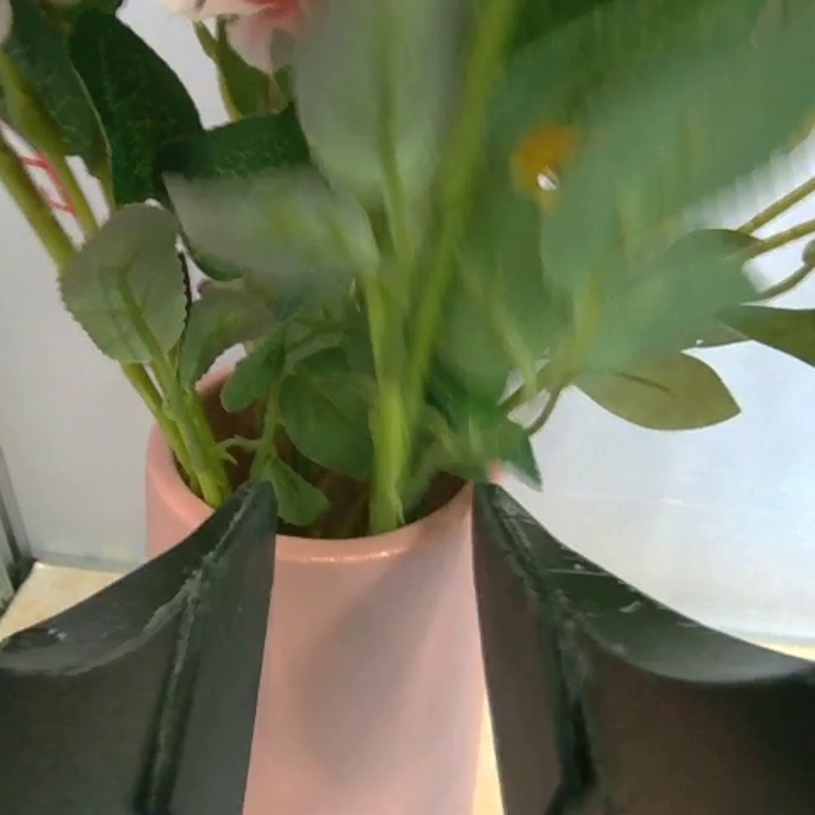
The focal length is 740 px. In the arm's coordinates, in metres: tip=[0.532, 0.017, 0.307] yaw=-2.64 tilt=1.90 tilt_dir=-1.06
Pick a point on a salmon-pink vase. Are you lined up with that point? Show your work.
Salmon-pink vase: pixel (372, 678)
Where the gripper would land if lowered vertically: (372, 502)
Offset right in the picture ≈ 0.002 m
Offset up in the picture ≈ -0.007 m
Picture right, in the arm's axes = (cos(yaw), sin(yaw)) = (cos(-2.64), sin(-2.64)) = (-0.877, -0.481)
Picture up, in the arm's axes = (-sin(yaw), cos(yaw)) = (0.481, -0.877)
Move = offset right × picture right + offset up × picture up = 0.002 × (-0.877, -0.481) + (-0.007) × (0.481, -0.877) = (-0.005, 0.005) m
Target = tip + move = (0.532, 0.017) + (-0.005, 0.005) = (0.527, 0.022) m
Length of the move = √((-0.005)² + 0.005²) = 0.007 m
Lined up (within 0.02 m)? 0.007 < 0.02, so yes
